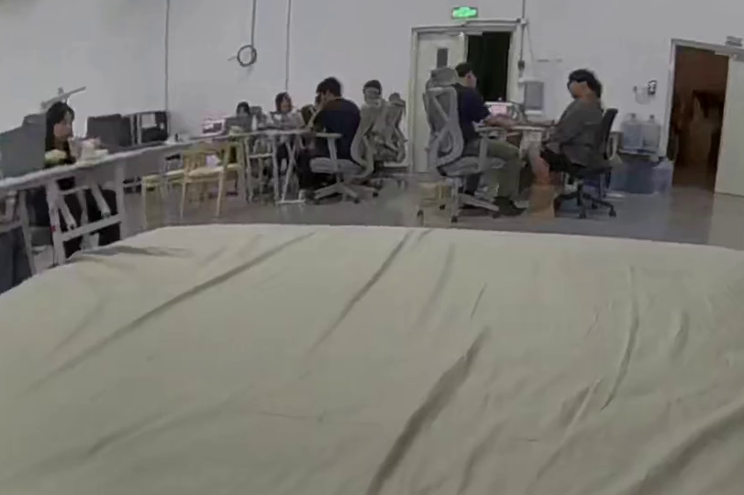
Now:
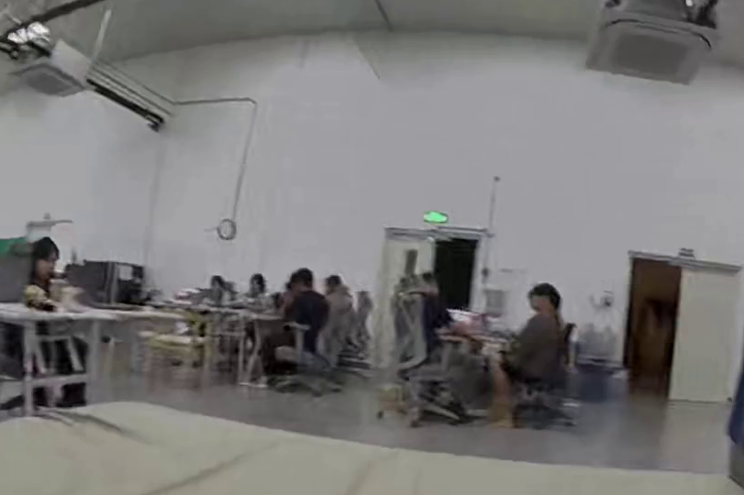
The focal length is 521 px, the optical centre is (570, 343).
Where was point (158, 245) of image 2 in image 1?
[177, 87]
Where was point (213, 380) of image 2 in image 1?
[250, 203]
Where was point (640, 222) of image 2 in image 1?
[684, 9]
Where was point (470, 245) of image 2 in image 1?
[503, 37]
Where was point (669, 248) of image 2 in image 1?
[715, 37]
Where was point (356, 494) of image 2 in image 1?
[385, 271]
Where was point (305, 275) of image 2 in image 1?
[332, 84]
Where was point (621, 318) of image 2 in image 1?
[665, 108]
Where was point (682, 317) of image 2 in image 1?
[728, 108]
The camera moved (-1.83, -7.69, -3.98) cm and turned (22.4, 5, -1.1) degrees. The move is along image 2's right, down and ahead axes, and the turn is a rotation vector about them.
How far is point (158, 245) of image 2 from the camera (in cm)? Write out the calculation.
Same point in image 1: (177, 87)
Lens distortion: too large to triangulate
Depth by eye ~ 675.4 cm
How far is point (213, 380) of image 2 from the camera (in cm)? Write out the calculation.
Same point in image 1: (250, 203)
Lens distortion: too large to triangulate
Depth by eye ~ 453.1 cm
